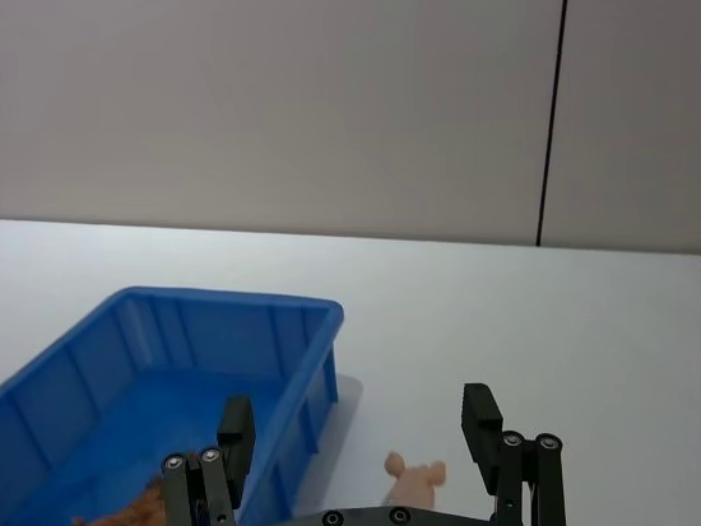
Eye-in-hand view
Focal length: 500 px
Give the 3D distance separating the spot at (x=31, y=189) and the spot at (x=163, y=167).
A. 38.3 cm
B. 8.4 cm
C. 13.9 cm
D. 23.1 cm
D
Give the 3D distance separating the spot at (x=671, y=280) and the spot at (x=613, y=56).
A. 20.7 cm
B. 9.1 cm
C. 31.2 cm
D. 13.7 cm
A
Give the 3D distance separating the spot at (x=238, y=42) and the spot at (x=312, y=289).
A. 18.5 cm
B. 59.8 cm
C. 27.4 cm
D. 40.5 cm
C
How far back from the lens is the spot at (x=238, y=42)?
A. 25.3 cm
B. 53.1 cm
B
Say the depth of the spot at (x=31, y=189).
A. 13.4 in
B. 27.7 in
B
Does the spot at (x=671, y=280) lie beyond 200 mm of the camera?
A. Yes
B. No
A
